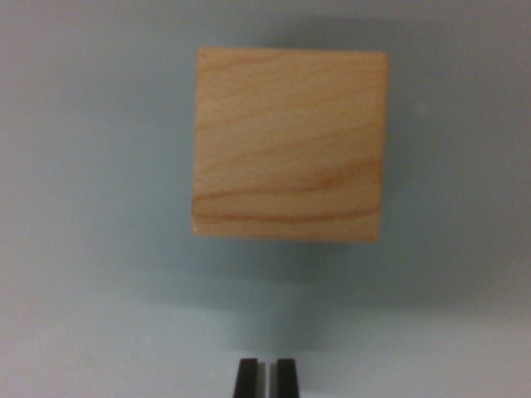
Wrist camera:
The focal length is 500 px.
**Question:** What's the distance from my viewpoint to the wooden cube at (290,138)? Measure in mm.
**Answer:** about 116 millimeters

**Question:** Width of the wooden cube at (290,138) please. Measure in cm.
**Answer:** about 4.3 centimeters

